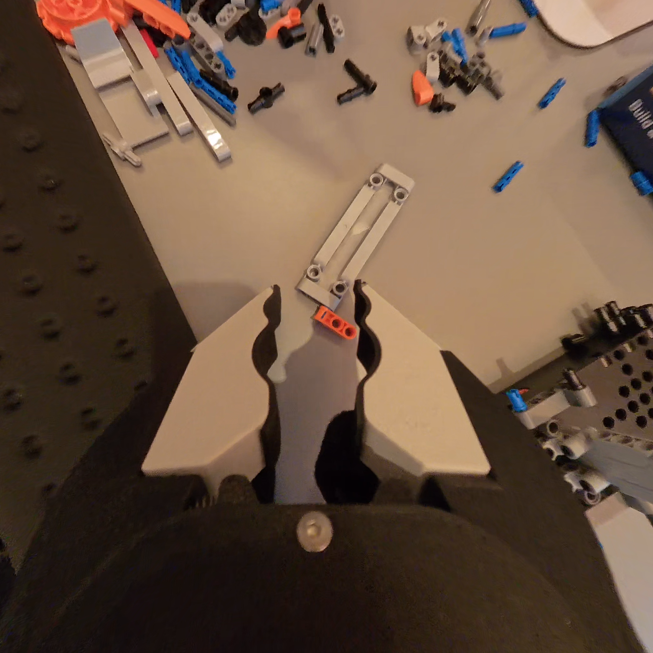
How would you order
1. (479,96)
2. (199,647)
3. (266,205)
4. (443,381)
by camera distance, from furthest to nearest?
(479,96) > (266,205) > (443,381) > (199,647)

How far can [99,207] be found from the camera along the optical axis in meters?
0.143

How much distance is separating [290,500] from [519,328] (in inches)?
6.17

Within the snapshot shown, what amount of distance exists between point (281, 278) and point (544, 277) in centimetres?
15.5

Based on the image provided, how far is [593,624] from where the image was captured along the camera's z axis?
0.151 feet

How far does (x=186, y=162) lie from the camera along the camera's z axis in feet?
0.544

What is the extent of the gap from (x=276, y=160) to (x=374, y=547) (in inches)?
7.21

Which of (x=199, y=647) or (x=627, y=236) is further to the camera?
(x=627, y=236)

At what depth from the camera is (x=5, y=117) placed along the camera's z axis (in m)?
0.137

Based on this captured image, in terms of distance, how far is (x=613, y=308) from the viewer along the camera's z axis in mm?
174

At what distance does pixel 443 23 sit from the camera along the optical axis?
0.187 metres

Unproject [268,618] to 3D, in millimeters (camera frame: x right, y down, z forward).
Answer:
(-8, 38, 42)

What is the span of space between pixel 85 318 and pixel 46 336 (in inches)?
0.66

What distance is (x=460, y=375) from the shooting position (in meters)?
0.087

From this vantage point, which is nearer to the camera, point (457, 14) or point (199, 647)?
point (199, 647)

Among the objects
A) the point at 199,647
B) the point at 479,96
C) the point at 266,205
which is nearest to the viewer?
the point at 199,647

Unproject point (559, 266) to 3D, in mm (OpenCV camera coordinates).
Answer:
(139, -37, 189)

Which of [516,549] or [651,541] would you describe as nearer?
[516,549]

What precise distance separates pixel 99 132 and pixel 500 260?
23.7 centimetres

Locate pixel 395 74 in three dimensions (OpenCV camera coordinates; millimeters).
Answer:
(42, -157, 188)

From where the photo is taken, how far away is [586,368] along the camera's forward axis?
0.515 feet

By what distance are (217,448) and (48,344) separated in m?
0.118

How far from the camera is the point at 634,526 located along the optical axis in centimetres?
17.8
